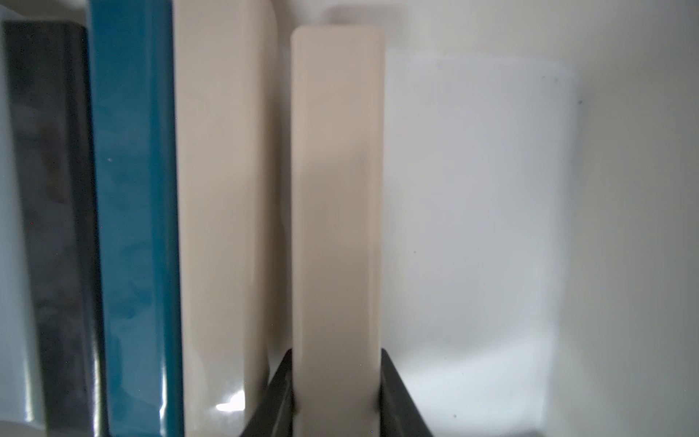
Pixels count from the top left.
Q1. Which is farther away in this picture, the spot at pixel (x=363, y=295) or the spot at pixel (x=437, y=211)?
A1. The spot at pixel (x=437, y=211) is further away.

Q2. Which is farther away in this picture, the spot at pixel (x=295, y=394) or the spot at pixel (x=517, y=224)?
A2. The spot at pixel (x=517, y=224) is further away.

Q3. Which is farther away in this picture, the spot at pixel (x=336, y=308) or the box located at (x=491, y=189)?
A3. The box located at (x=491, y=189) is further away.

Q4. Which is farther away in this picture, the spot at pixel (x=172, y=389) or the spot at pixel (x=403, y=129)?
A4. The spot at pixel (x=403, y=129) is further away.

Q5. Work out how far the spot at pixel (x=363, y=295) is from the box located at (x=491, y=189).
A5. Looks like 7.0 centimetres.

Q6. I need the actual distance from the spot at pixel (x=517, y=224) to the spot at pixel (x=172, y=389), not the on-screen one.
A6. Estimated: 13.6 centimetres.

Q7. Tell me the distance between the spot at pixel (x=437, y=211) and the spot at pixel (x=295, y=394).
A7. ~8.0 centimetres

